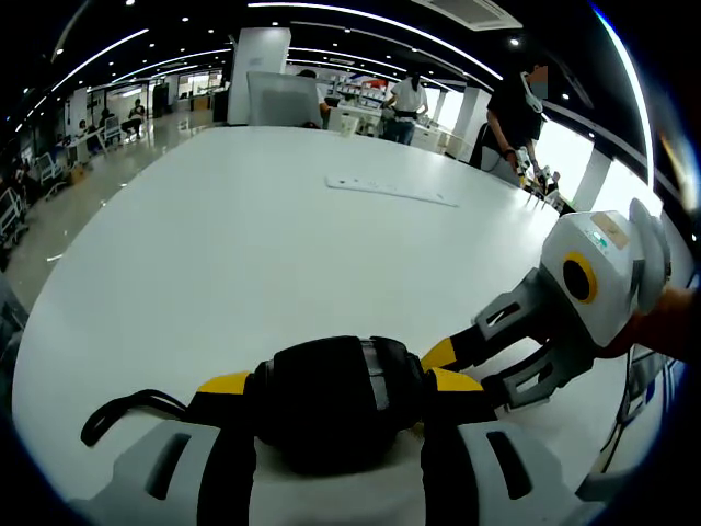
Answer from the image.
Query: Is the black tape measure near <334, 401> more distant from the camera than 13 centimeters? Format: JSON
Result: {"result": false}
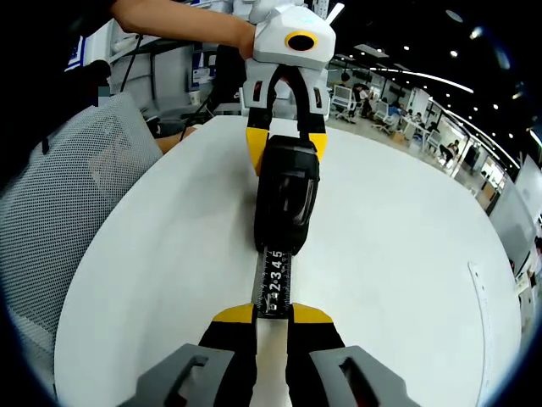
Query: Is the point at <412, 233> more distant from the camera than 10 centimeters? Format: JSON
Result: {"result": true}
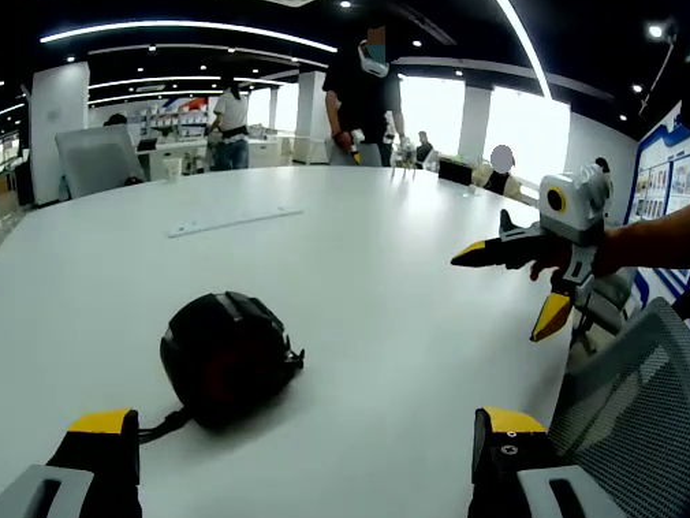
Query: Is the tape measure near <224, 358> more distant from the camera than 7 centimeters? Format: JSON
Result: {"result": true}
